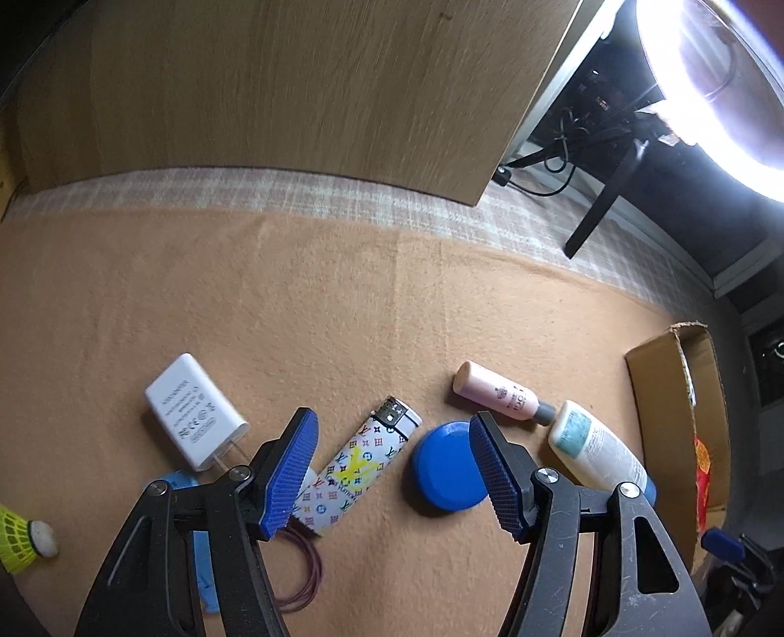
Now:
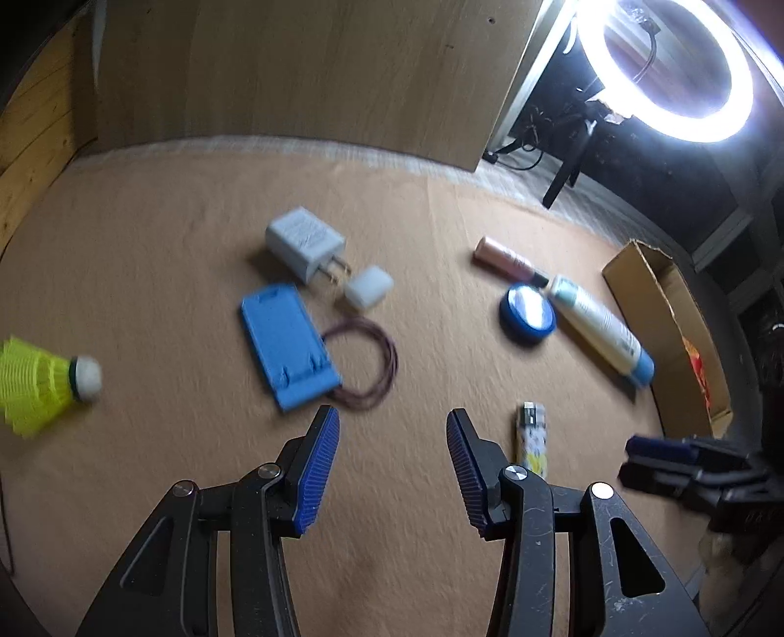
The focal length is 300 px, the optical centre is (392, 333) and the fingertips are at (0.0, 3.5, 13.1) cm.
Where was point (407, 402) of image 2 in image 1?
[334, 606]
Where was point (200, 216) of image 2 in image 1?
[92, 333]
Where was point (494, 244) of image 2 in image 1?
[484, 378]
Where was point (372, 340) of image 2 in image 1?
[293, 546]
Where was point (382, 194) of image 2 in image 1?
[323, 279]
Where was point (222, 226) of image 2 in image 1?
[113, 355]
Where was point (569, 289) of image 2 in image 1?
[578, 429]
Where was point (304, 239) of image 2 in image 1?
[187, 422]
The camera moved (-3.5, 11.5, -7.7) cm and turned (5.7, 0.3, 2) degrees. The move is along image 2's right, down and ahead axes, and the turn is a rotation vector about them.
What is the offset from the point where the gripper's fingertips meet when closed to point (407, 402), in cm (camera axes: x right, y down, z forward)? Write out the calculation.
Match in image 1: (334, 606)
Lens distortion: too large to triangulate
Estimated depth ≈ 16.9 cm
Right of the camera = (x - centre x) · depth / focal length = (407 - 392) · 16.9 / 300 = 0.8 cm
Down from the camera = (y - centre y) · depth / focal length = (402 - 333) · 16.9 / 300 = 3.9 cm
Offset = (right, down, depth) - fingertips = (0.8, 3.9, 16.9) - (0.0, 3.5, 13.1) = (0.8, 0.4, 3.8) cm
Between the fingers? no
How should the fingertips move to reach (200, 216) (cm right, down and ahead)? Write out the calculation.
Match in image 1: (92, 333)
Lens distortion: too large to triangulate
Estimated depth ≈ 19.4 cm
Right of the camera ≈ -15.6 cm
Down from the camera ≈ -9.5 cm
Offset = (right, down, depth) - fingertips = (-15.6, -9.5, 19.4) - (0.0, 3.5, 13.1) = (-15.6, -13.0, 6.3) cm
Between the fingers? no
